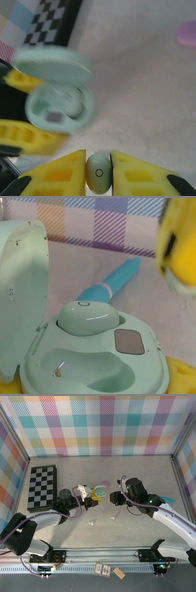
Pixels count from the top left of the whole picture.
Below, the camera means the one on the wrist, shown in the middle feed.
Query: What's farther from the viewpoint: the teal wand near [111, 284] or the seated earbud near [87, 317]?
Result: The teal wand
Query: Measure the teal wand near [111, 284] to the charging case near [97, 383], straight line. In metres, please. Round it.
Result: Approximately 0.41 m
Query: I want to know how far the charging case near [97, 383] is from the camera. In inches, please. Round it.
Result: Approximately 3 in
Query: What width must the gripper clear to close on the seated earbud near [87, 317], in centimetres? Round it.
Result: Approximately 1 cm
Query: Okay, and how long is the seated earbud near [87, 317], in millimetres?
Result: Approximately 20 mm
